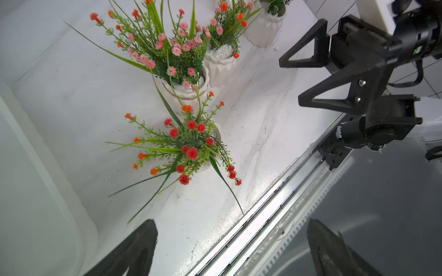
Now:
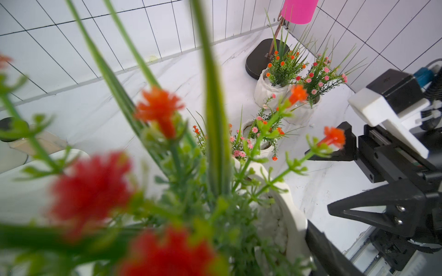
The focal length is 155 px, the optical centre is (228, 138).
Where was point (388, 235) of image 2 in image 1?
[331, 143]
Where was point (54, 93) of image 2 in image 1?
out of view
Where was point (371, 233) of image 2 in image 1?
[319, 143]
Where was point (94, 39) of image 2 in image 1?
out of view
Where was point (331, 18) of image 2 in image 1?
out of view
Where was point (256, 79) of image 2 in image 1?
out of view
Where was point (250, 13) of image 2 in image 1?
out of view
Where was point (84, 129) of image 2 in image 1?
out of view
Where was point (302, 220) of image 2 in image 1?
moved
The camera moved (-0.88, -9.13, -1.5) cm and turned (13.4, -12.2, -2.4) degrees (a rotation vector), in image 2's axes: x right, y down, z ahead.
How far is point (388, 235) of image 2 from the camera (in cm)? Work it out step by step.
Same point in image 1: (331, 143)
Lens distortion: small, but non-square pixels can throw off triangulation
Depth by eye ≈ 34.6 cm
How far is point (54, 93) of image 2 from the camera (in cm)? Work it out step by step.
Same point in image 1: out of view, so can't triangulate
Depth by eye ≈ 42.4 cm
